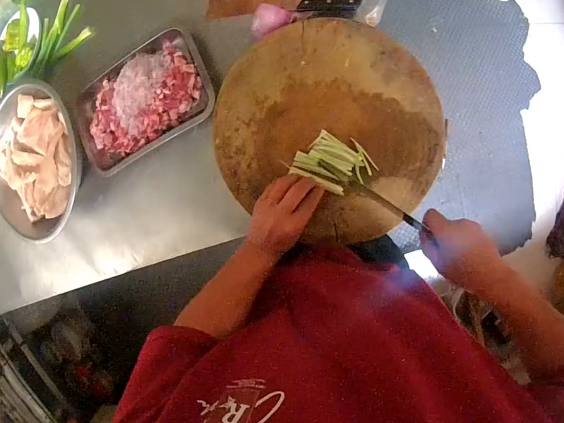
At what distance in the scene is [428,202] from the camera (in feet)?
4.123

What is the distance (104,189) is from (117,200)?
4.3 cm

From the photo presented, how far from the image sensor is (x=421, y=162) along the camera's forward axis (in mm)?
463

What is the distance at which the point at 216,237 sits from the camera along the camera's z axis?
0.665 metres

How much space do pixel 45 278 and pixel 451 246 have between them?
96.3 cm

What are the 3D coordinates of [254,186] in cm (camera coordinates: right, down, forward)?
(-4.5, -4.1, 51.2)

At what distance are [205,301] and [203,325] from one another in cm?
3.7

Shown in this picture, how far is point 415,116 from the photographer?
1.474 feet

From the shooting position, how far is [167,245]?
662mm

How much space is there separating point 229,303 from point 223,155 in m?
0.232

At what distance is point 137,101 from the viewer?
0.499 m

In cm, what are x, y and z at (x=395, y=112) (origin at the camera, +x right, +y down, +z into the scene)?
(17.2, -15.4, 45.2)

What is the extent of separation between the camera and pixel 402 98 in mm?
445

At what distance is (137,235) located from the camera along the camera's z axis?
0.656m

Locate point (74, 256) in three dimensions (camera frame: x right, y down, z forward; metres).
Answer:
(-0.524, 0.104, 0.673)

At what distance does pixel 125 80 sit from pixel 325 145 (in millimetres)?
365

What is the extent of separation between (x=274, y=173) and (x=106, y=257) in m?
0.466

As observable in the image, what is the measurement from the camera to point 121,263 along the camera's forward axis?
0.669m
